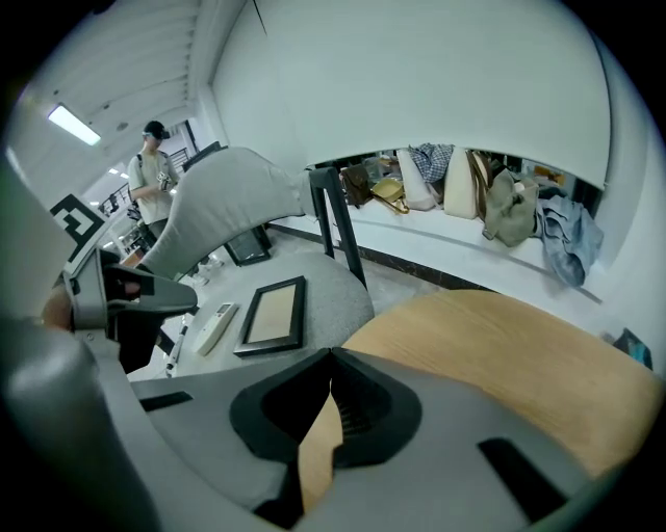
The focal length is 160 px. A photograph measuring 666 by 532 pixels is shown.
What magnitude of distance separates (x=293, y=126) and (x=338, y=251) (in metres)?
1.068

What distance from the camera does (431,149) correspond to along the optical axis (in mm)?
453

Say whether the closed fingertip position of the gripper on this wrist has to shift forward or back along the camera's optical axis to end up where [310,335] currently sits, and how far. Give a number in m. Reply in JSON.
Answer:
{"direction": "forward", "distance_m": 0.112}

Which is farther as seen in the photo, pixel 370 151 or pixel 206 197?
pixel 370 151

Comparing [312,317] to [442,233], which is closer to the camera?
[312,317]

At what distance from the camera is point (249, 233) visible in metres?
1.293

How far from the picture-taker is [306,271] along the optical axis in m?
0.355

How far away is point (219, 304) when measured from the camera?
0.339 meters

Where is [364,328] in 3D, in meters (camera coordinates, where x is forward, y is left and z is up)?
(0.202, -0.043, -0.078)

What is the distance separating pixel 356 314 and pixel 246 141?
2.418 meters

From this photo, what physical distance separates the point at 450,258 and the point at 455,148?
440mm

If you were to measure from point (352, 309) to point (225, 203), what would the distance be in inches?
18.75

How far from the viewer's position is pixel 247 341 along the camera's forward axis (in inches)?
8.95

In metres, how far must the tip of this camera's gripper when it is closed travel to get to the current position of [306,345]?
0.116

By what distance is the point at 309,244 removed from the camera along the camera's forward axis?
1425mm

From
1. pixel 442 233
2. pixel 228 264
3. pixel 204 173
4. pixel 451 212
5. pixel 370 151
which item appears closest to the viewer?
pixel 204 173

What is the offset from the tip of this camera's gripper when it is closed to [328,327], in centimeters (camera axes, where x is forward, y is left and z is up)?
(11.6, -0.1, -3.1)

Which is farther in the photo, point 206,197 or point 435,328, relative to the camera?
point 206,197

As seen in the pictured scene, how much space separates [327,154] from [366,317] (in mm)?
1145

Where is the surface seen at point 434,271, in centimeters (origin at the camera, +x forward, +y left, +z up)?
(70.5, -50.5, -0.5)

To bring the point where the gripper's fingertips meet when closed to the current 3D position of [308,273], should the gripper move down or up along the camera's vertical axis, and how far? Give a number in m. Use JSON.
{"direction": "up", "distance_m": 0.046}

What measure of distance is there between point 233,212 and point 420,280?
0.905 meters

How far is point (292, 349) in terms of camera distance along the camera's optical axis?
8.06 inches

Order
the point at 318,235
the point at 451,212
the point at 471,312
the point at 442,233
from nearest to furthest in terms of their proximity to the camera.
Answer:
the point at 471,312 < the point at 451,212 < the point at 442,233 < the point at 318,235

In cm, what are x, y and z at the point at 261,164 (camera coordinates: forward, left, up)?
(37.9, 20.2, 30.3)

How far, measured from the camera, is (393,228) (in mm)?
738

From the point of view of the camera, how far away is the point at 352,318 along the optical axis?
230 mm
